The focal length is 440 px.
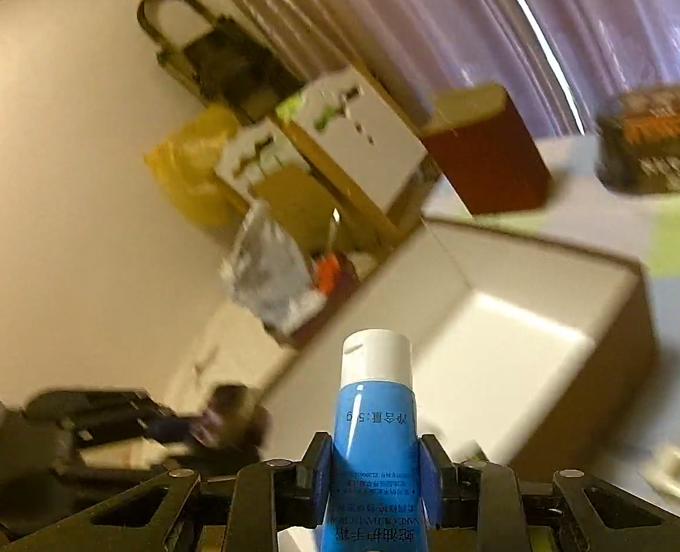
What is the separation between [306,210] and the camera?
4.227ft

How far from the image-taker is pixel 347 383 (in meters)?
0.14

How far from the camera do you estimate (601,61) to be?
1.12 metres

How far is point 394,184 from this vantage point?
1.27 meters

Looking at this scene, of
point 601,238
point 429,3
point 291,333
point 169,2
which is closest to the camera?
point 601,238

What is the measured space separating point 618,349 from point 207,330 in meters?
1.67

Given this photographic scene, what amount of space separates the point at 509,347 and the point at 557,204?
0.697 ft

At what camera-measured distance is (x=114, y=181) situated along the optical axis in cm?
150.0

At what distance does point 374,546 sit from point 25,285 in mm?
1646

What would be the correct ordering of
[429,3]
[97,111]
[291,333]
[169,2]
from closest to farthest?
[291,333], [429,3], [97,111], [169,2]

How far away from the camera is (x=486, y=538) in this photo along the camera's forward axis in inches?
2.41

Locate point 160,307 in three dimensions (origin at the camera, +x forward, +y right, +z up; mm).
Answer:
(1615, -696, -105)

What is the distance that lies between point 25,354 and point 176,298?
0.64 metres

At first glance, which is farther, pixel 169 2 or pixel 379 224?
pixel 169 2

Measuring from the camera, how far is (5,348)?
123.0 cm

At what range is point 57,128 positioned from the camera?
1368mm

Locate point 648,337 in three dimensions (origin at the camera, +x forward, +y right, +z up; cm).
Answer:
(25.0, 21.2, -3.6)

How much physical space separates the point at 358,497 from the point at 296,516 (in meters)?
0.03

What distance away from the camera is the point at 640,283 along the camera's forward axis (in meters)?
0.23

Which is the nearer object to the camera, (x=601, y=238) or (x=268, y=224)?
(x=601, y=238)

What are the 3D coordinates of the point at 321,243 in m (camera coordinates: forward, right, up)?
(1.356, -0.055, 0.099)

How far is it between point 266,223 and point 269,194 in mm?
119
